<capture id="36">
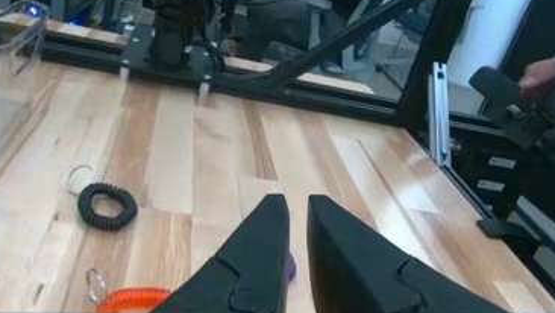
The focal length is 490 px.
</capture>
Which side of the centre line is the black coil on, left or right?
Left.

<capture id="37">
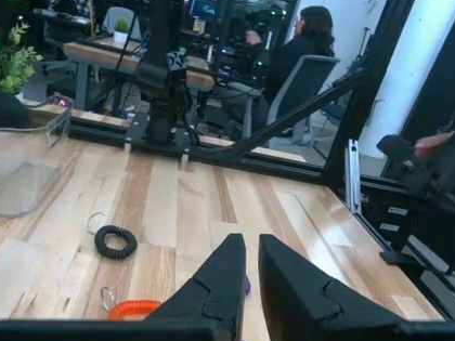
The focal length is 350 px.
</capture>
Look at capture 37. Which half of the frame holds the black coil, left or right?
Left.

